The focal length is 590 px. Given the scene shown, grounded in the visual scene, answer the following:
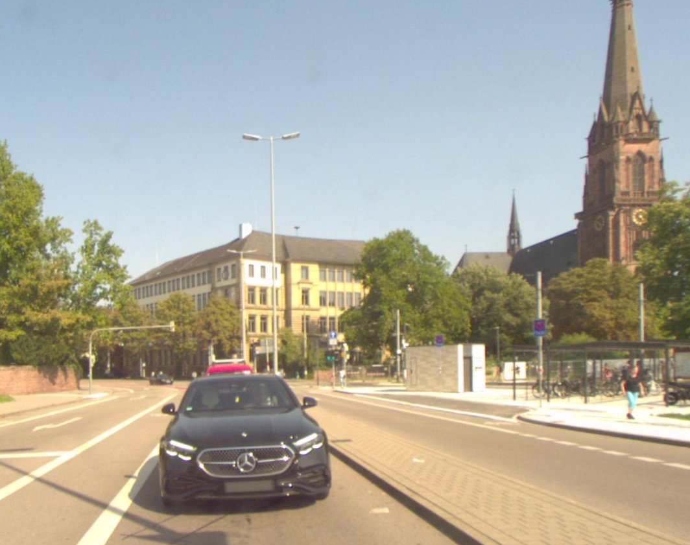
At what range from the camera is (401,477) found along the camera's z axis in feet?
25.6

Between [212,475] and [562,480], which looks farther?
[562,480]

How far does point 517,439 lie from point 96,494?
9443 millimetres

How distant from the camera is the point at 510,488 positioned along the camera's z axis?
7.75 meters

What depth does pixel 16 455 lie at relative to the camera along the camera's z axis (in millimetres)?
11153

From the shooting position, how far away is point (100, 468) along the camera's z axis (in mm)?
9512

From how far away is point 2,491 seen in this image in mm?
7557

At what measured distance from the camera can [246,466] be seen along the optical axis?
218 inches

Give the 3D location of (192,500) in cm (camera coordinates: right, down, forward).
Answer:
(-153, 226, 545)

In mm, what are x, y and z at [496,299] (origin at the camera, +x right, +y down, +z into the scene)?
(19194, 4188, 86108)

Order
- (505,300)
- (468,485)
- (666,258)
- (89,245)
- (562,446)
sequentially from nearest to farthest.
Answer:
1. (468,485)
2. (562,446)
3. (89,245)
4. (666,258)
5. (505,300)

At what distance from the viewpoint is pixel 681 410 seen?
23.5m

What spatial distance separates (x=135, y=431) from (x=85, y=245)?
4199 cm

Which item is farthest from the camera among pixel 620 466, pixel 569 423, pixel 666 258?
pixel 666 258

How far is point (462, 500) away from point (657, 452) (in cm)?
689

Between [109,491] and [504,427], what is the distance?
11.4 m

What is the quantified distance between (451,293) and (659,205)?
80.9 feet

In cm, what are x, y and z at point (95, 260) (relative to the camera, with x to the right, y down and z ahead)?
(-2304, -127, 5144)

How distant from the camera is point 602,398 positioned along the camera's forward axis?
96.2 feet

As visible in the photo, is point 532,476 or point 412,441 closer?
point 532,476

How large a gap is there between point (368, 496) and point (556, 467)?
148 inches

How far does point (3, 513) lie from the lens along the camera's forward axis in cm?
628

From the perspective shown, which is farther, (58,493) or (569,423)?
(569,423)
